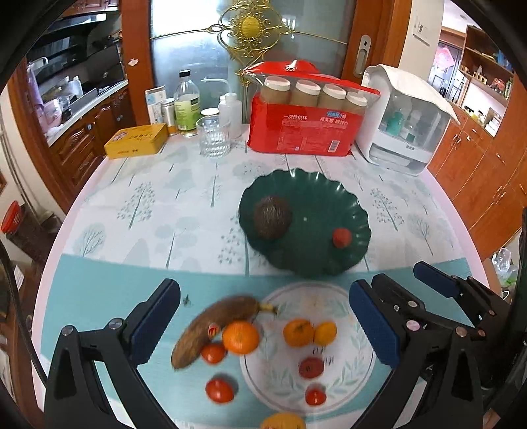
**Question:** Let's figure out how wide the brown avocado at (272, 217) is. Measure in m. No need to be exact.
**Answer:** 0.06

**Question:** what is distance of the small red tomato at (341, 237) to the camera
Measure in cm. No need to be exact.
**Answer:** 32

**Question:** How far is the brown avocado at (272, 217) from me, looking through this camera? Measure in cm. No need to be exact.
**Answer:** 30

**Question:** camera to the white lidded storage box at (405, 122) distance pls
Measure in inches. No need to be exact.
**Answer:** 16

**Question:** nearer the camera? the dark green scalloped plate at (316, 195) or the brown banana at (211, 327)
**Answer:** brown banana

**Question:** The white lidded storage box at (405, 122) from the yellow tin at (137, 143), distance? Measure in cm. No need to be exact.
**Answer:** 75

